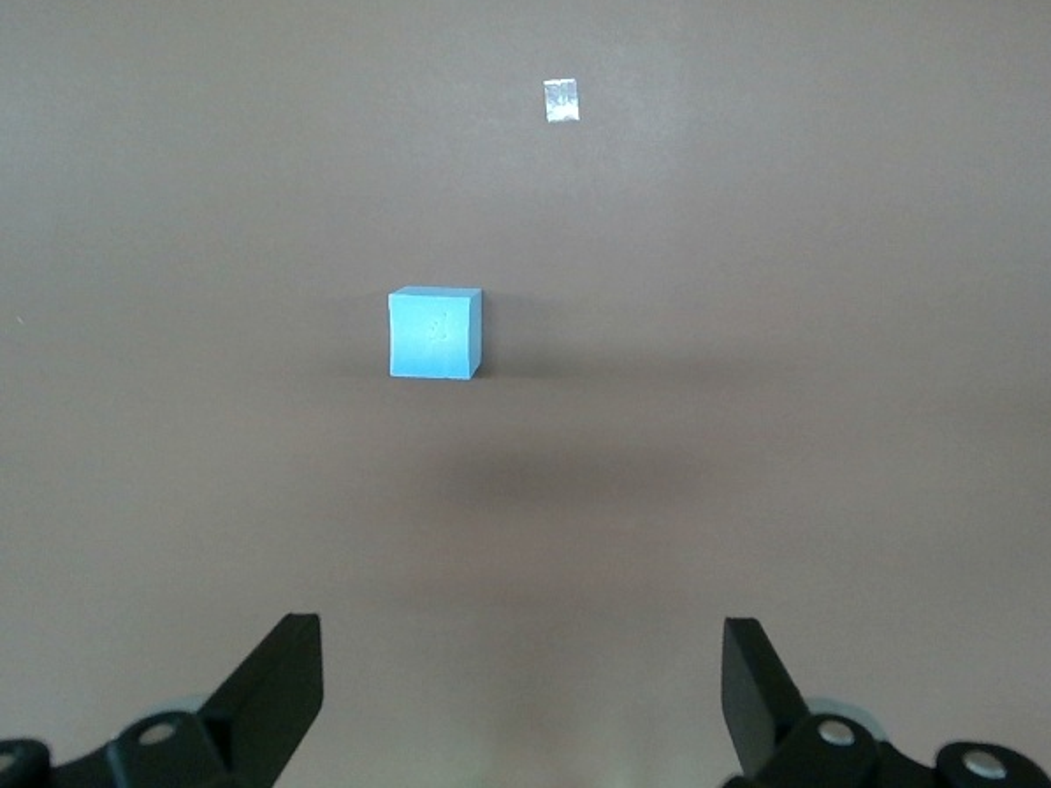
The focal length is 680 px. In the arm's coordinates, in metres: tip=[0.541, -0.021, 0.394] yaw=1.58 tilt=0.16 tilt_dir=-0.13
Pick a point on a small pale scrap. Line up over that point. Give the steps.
Small pale scrap: at (559, 92)
Where the gripper would land: (566, 327)
Gap right in the picture ≈ 0.000 m
Gap up in the picture ≈ 0.179 m
Picture right, in the arm's axes = (cos(yaw), sin(yaw)) = (cos(1.58), sin(1.58)) = (-0.009, 1.000)
Picture up, in the arm's axes = (-sin(yaw), cos(yaw)) = (-1.000, -0.009)
Move = gap right × picture right + gap up × picture up = 0.000 × (-0.009, 1.000) + 0.179 × (-1.000, -0.009) = (-0.179, -0.002) m
New position = tip + move = (0.541, -0.021) + (-0.179, -0.002) = (0.362, -0.023) m
Distance to move = √((-0.179)² + (-0.002)²) = 0.179 m
Lined up already (within 0.02 m)? 0.179 ≥ 0.02, so no
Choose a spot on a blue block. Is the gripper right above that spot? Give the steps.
Blue block: at (434, 321)
Where the gripper would land: (566, 327)
Gap right in the picture ≈ -0.094 m
Gap up in the picture ≈ 0.017 m
Picture right, in the arm's axes = (cos(yaw), sin(yaw)) = (cos(1.58), sin(1.58)) = (-0.009, 1.000)
Picture up, in the arm's axes = (-sin(yaw), cos(yaw)) = (-1.000, -0.009)
Move = gap right × picture right + gap up × picture up = -0.094 × (-0.009, 1.000) + 0.017 × (-1.000, -0.009) = (-0.016, -0.094) m
New position = tip + move = (0.541, -0.021) + (-0.016, -0.094) = (0.525, -0.115) m
Distance to move = √((-0.016)² + (-0.094)²) = 0.095 m
Lined up (within 0.02 m)? 0.095 ≥ 0.02, so no
